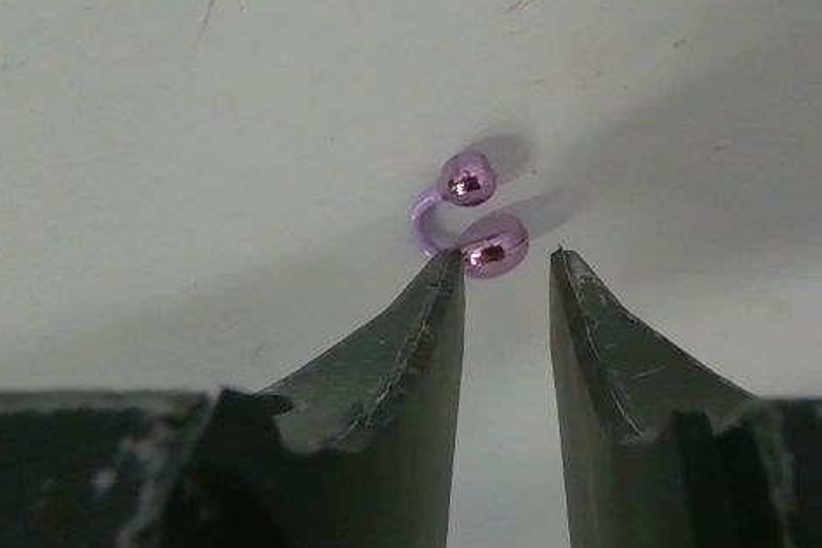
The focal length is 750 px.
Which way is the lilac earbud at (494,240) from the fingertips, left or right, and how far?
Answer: 0.3 centimeters to the left
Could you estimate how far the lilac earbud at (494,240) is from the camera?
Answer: 18.3 centimeters
